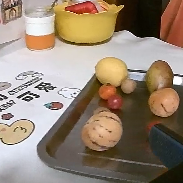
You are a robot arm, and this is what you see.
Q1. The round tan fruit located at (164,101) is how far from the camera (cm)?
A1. 35.9 cm

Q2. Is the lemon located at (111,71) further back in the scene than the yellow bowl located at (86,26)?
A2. no

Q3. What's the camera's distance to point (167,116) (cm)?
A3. 36.9 cm

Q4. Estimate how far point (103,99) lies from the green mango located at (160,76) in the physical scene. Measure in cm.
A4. 10.4 cm

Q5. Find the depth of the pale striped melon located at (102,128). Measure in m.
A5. 0.291 m

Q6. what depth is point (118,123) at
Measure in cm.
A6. 30.2 cm

